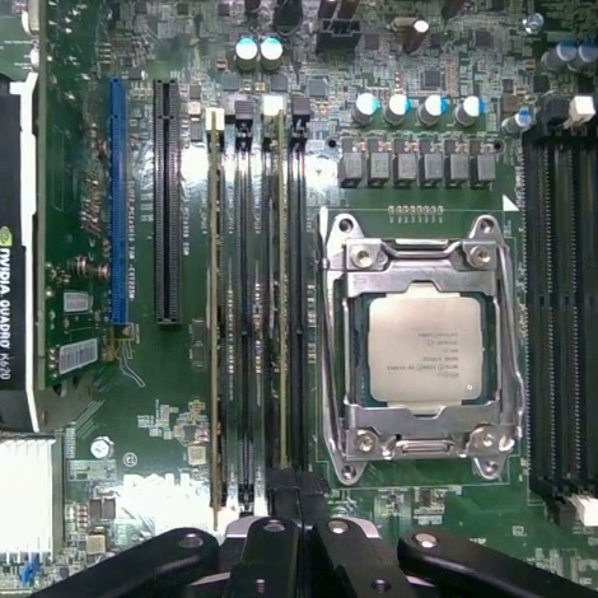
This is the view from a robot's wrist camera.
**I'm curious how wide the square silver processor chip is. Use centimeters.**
about 4.4 centimetres

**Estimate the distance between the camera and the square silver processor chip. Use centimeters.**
about 18.8 centimetres

